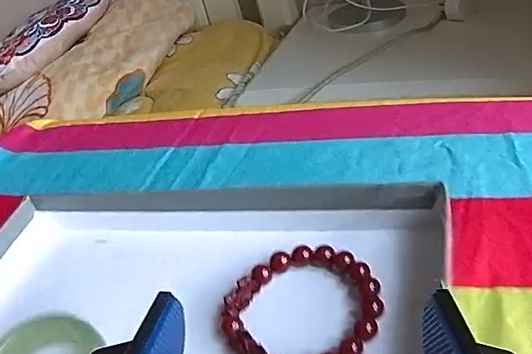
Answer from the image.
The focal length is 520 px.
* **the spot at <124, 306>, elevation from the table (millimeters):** 0
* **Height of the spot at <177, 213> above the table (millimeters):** 16
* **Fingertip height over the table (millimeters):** 91
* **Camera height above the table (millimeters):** 196
